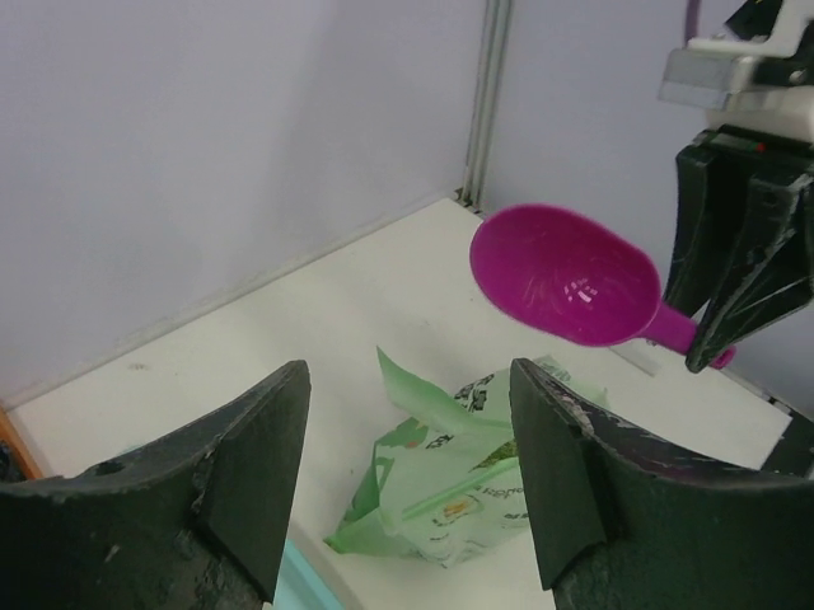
How much further along its pointing direction must the tool tip go to reach the level of the magenta plastic scoop?
I'd say 0.087 m.

By how much, and which way, is the magenta plastic scoop off to the side of the gripper?
0.067 m right, more or less.

How far does the bag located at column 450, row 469 sit to either side of the jaws?
Should be 0.032 m right.

Lateral offset, tool tip to the scoop handle?
Best guess: 0.148 m right.

From the tips of the fingers, how far forward along the approach axis is the bag?
Looks like 0.073 m.

